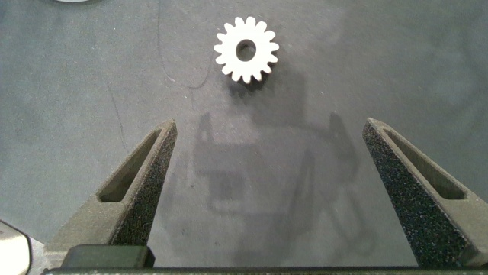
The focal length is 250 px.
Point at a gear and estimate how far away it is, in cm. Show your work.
Pixel: (248, 31)
Edge pixels: (240, 77), (253, 17)
Span in pixels = √((253 − 240)² + (77 − 17)²) = 61 px
Actual span ≈ 4.0 cm
Depth = focal length × actual span ÷ span in pixels = 250 × 4.0 ÷ 61 = 16.4 cm
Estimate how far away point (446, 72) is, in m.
0.18
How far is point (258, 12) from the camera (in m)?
0.19
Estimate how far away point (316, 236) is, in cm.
22.0
